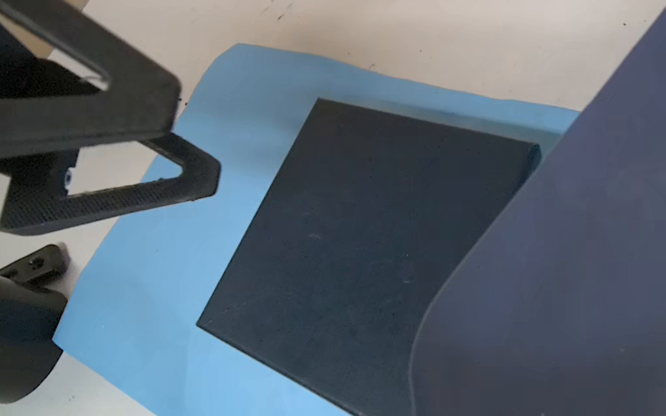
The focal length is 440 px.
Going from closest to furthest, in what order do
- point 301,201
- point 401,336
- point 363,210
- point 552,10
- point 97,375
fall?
point 401,336
point 363,210
point 301,201
point 552,10
point 97,375

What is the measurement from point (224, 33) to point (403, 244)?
350mm

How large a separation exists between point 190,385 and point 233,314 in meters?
0.12

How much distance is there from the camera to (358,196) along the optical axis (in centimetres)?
21.2

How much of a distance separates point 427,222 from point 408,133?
0.05 m

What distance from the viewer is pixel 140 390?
322mm

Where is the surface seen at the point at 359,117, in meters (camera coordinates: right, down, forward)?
(0.016, -0.044, 0.234)

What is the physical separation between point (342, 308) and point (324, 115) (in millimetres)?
104

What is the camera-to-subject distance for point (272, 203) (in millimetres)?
236

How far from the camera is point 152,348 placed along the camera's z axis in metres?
0.33

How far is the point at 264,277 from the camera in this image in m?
0.22

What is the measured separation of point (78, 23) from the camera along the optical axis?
4.70 inches

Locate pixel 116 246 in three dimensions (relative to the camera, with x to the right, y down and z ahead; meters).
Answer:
(-0.165, 0.030, 0.396)

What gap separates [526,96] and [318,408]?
0.737 feet

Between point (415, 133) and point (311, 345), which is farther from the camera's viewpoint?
point (415, 133)

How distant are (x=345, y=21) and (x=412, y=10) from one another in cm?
6.2

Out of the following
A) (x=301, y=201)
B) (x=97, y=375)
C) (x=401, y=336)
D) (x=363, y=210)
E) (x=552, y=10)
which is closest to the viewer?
(x=401, y=336)

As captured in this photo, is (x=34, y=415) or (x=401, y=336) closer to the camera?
(x=401, y=336)

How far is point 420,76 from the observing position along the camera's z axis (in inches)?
12.77

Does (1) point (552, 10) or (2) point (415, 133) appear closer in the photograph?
(2) point (415, 133)

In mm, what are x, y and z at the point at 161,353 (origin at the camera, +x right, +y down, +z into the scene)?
(-111, 93, 329)

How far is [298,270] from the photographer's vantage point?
210mm

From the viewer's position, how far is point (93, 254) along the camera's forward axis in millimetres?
421
